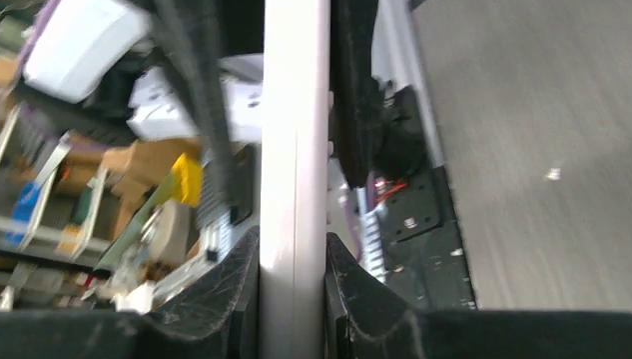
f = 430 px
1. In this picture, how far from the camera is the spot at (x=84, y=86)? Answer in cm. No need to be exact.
Approx. 39 centimetres.
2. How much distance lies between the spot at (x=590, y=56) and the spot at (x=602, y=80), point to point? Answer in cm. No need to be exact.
Approx. 3 centimetres.
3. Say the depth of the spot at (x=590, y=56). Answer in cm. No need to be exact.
Approx. 40 centimetres.
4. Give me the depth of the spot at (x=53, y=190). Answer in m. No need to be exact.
Approx. 3.52 metres.
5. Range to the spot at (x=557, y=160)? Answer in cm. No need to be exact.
Approx. 39 centimetres.
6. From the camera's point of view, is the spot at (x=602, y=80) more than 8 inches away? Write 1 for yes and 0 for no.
1
